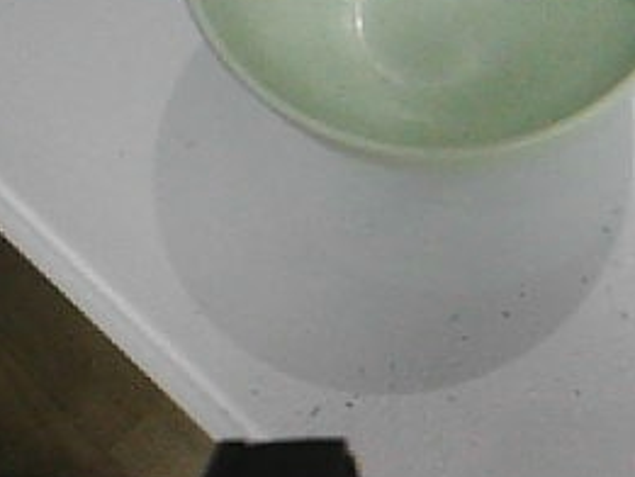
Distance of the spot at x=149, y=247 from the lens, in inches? Roughly 13.6 in
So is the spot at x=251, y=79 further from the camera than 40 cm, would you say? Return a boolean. False
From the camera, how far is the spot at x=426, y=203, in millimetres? Roughly 338 mm
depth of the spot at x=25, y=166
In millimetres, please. Roughly 357 mm
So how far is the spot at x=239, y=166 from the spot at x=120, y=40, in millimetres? Roughly 56 mm
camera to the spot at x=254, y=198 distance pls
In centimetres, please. Roughly 34.5 cm
